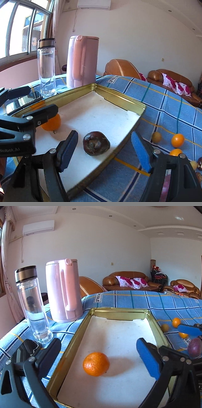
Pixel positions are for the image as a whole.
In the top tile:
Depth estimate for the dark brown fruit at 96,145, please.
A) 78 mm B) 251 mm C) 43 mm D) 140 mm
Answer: D
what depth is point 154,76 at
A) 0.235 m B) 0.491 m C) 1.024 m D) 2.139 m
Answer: D
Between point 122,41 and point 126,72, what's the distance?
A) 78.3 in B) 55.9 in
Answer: B
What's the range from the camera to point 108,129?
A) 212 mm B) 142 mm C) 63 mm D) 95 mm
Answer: A
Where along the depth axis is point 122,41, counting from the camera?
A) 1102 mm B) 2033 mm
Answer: B
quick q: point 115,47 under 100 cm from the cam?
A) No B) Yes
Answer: A
